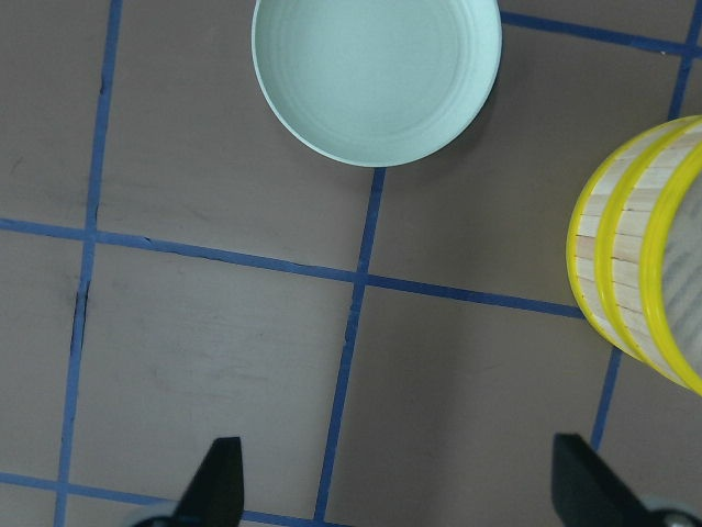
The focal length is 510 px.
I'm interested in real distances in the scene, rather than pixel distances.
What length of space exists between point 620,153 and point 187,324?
404 mm

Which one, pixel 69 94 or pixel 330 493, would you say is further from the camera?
pixel 330 493

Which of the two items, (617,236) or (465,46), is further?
(465,46)

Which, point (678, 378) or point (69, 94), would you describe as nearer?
point (678, 378)

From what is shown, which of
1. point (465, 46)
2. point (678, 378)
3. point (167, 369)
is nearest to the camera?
point (678, 378)

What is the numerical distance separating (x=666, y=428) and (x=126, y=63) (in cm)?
58.4

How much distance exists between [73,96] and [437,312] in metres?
0.369

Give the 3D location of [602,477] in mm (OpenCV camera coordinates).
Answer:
(60, 51, 121)

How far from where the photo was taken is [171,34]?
431 mm

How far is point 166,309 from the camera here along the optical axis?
18.03 inches

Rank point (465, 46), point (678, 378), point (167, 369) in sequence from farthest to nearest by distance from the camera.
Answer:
1. point (167, 369)
2. point (465, 46)
3. point (678, 378)

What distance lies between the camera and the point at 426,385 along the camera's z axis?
1.524ft

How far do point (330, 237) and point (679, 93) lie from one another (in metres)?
0.327

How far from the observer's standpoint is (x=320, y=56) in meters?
0.427

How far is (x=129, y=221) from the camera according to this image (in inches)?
17.69

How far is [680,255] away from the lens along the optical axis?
36.1 centimetres

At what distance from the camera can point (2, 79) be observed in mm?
437

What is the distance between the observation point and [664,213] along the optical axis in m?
0.326

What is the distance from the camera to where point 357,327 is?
45.9 centimetres

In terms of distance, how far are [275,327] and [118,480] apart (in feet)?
0.686

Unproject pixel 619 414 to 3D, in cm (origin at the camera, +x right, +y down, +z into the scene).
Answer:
(24.8, 14.0, 46.7)

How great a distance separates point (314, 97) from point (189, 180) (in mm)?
131

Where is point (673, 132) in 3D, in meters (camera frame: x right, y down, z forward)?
(0.242, -0.099, 0.377)
